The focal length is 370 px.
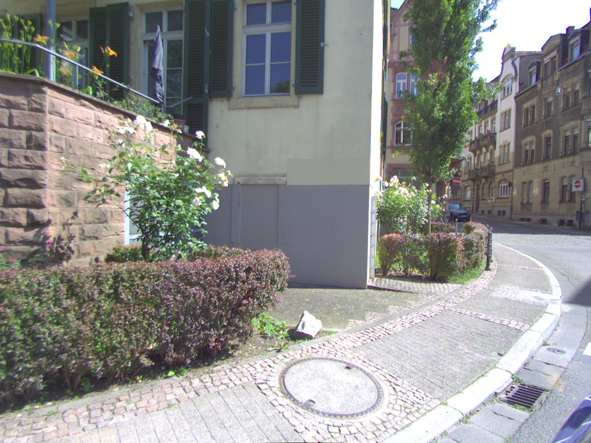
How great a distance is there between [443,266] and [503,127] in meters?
38.3

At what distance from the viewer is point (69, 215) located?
394 centimetres

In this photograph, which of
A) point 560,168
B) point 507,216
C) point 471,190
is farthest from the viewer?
point 471,190

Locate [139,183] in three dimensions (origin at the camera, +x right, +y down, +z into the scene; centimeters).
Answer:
(-141, -33, 334)

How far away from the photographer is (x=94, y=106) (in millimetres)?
4267

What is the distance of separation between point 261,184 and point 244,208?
1.78 feet

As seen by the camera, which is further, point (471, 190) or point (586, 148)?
point (471, 190)

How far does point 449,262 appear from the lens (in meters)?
6.94

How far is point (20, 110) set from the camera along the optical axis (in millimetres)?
3574

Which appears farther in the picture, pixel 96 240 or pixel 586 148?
pixel 586 148

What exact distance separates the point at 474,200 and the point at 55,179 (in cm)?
4832

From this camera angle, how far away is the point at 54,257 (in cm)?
379

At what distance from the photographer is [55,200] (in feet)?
12.4

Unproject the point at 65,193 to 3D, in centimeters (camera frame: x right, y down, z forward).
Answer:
(-238, -28, 384)

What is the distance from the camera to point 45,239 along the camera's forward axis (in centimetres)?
369

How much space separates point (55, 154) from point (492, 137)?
43615 mm

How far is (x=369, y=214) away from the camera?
6.18 m

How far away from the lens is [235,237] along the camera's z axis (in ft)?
22.2

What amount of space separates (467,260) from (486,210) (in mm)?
39733

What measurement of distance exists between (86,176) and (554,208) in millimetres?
34217

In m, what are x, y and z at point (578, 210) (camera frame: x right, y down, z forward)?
(20.70, -0.80, 26.38)

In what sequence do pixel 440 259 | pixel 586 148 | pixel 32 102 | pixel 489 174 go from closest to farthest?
1. pixel 32 102
2. pixel 440 259
3. pixel 586 148
4. pixel 489 174

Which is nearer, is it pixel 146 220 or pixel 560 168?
pixel 146 220
